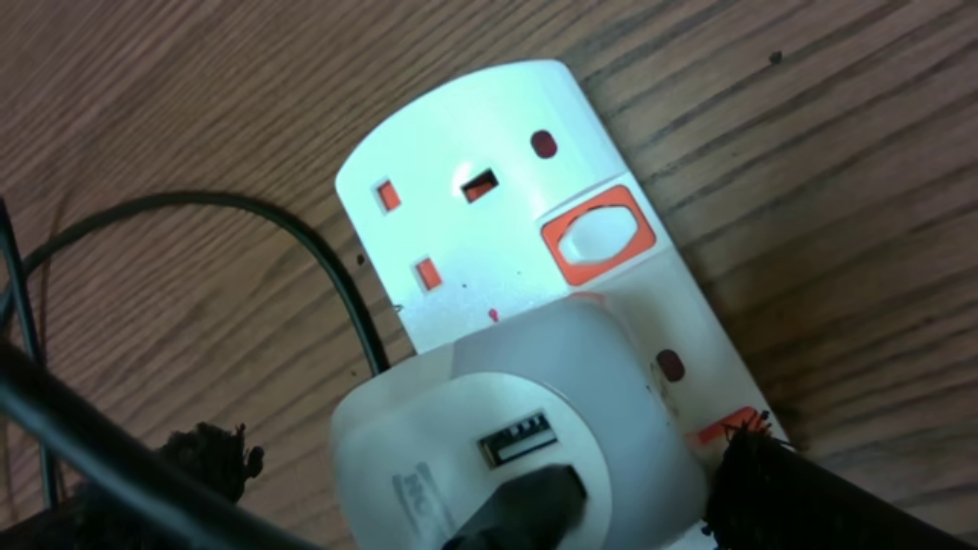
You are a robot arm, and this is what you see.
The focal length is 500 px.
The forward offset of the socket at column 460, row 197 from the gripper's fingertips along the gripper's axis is 0.04 m.
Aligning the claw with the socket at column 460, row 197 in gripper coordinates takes 0.01 m to the left and 0.04 m up.
